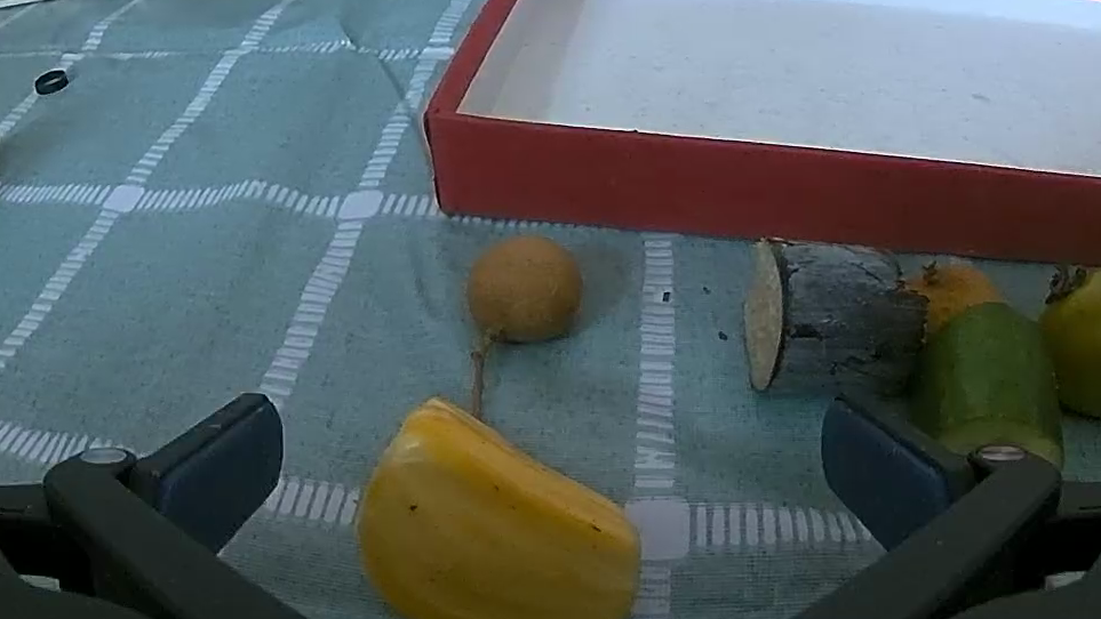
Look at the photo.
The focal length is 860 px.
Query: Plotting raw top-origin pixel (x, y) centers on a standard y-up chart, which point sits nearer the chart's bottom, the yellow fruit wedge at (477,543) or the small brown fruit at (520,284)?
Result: the small brown fruit
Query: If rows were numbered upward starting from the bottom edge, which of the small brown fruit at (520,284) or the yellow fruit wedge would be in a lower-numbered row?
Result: the yellow fruit wedge
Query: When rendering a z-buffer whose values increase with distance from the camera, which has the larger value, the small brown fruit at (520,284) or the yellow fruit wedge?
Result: the small brown fruit
